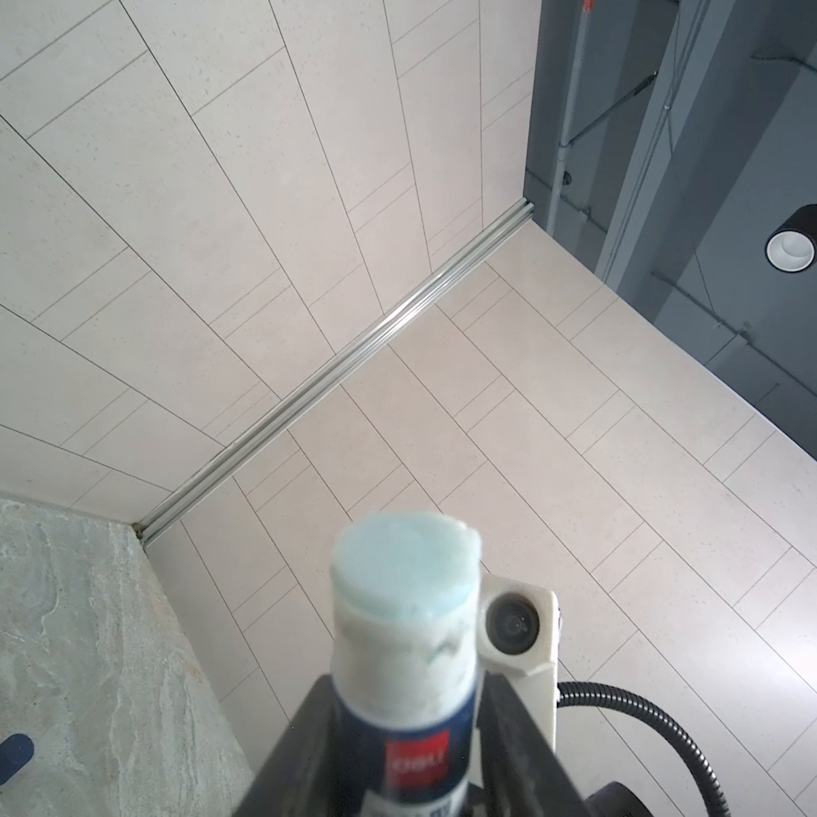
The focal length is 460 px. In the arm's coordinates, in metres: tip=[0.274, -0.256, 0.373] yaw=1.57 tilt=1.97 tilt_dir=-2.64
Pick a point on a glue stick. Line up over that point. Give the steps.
Glue stick: pixel (407, 577)
Spot straight below the gripper: below the picture
Error right in the picture: about -0.019 m
Error up in the picture: about -0.030 m (measured in the arm's xy plane; from this camera angle, the point appears above the landing spot)
Picture right, in the arm's axes = (cos(yaw), sin(yaw)) = (cos(1.57), sin(1.57)) = (0.001, 1.000)
Picture up, in the arm's axes = (-sin(yaw), cos(yaw)) = (-1.000, 0.001)
Move = error right * picture right + error up * picture up = -0.019 * (0.001, 1.000) + (-0.030) * (-1.000, 0.001) = (0.030, -0.019) m
New position = tip + move = (0.274, -0.256) + (0.030, -0.019) = (0.304, -0.275) m
Length of the move = sqrt(0.030^2 + (-0.019)^2) = 0.036 m
Lined up already (within 0.02 m)? 0.036 >= 0.02, so no
